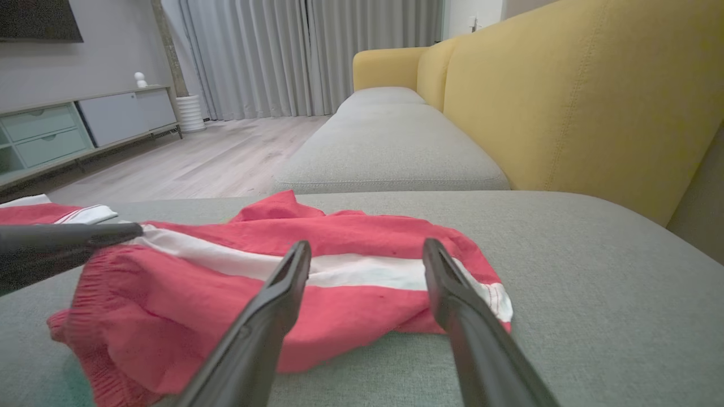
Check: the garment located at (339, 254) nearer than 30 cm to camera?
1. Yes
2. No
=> 1.
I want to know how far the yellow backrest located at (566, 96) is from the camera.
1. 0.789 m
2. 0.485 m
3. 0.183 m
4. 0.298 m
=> 2.
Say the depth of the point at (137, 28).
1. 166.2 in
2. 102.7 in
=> 2.
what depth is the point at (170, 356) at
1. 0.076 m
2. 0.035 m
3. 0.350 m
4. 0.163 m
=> 4.
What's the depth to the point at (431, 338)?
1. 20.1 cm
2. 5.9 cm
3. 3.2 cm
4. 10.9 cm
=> 1.
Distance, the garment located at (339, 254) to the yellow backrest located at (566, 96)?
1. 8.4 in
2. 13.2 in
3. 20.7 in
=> 3.
